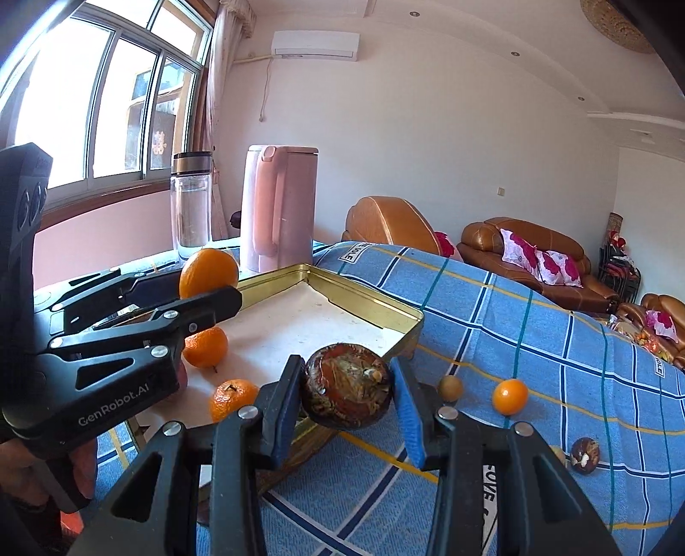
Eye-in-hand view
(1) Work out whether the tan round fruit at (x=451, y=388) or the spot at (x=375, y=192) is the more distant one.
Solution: The spot at (x=375, y=192).
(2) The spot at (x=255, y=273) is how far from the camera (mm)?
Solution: Around 432 mm.
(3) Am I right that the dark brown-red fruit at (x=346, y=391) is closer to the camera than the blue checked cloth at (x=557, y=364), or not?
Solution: Yes.
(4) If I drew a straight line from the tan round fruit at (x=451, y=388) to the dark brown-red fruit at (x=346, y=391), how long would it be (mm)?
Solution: Around 166 mm.
